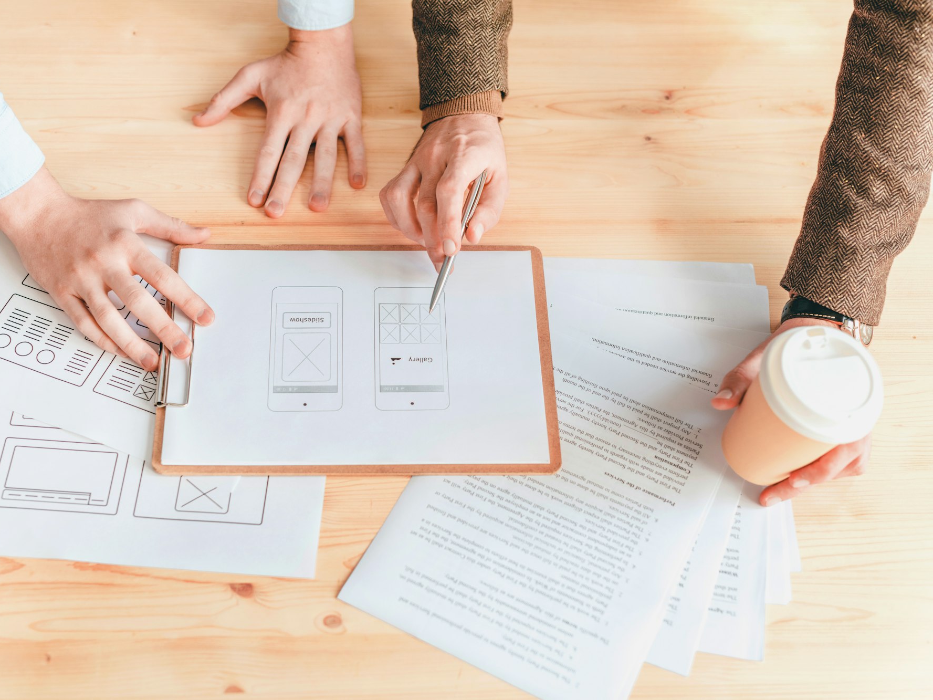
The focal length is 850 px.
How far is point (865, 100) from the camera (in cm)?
66.9
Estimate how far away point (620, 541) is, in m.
0.602
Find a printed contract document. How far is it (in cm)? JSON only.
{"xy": [556, 537], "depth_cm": 60.2}
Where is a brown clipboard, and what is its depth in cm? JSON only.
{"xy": [379, 468], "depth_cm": 61.8}
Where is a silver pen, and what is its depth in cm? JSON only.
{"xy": [462, 231], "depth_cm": 68.2}
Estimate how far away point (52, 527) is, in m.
0.592
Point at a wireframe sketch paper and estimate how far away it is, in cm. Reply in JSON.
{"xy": [107, 503], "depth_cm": 60.2}
